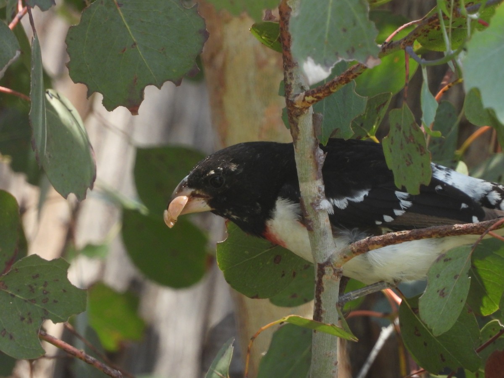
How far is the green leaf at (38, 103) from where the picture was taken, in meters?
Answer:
0.343
